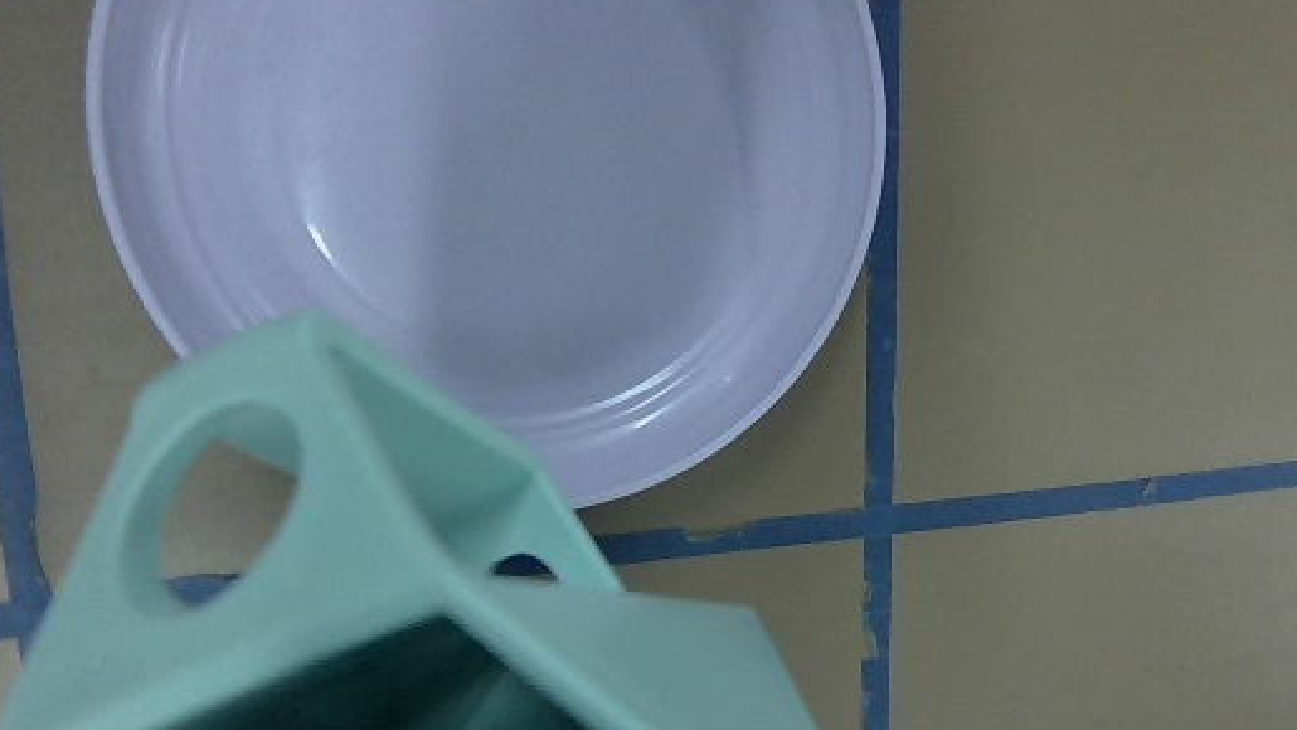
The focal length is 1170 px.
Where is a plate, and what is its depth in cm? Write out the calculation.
Location: (487, 74)
Edge pixels: (91, 146), (882, 146)
Size in the image = 882 - 91 = 791 px
Physical size ≈ 19.6 cm
Distance from the camera = focal length · physical size / size in the image = 1170 · 19.6 / 791 = 29.0 cm
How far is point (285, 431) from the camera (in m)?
0.150
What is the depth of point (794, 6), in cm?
30.8
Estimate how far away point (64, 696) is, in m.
0.109
